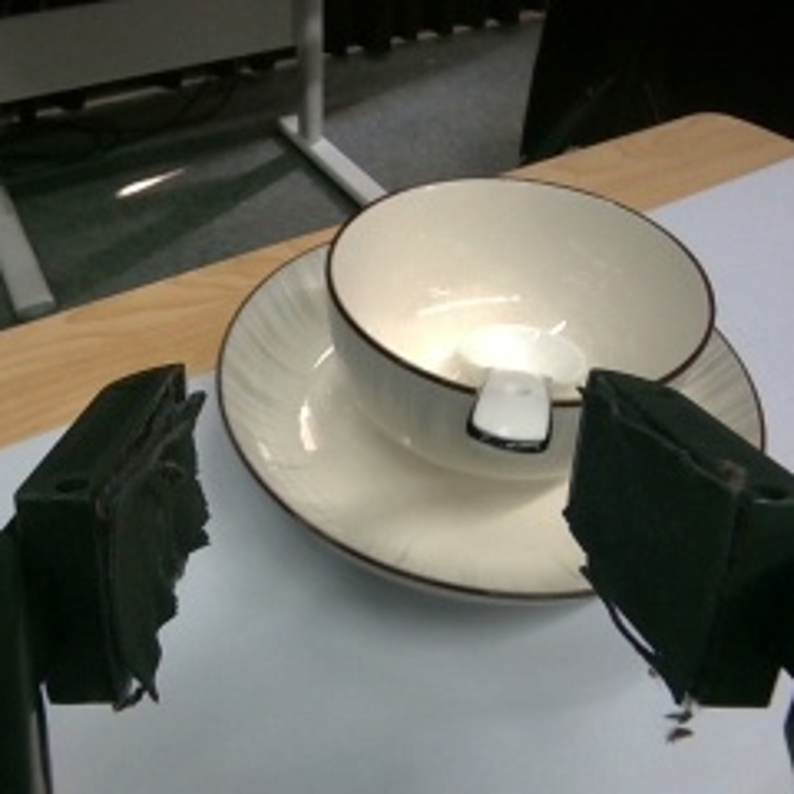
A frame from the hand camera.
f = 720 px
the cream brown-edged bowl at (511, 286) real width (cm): 10
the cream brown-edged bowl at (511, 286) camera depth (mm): 263
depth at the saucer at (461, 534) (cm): 22
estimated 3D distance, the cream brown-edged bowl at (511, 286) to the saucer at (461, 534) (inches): 4
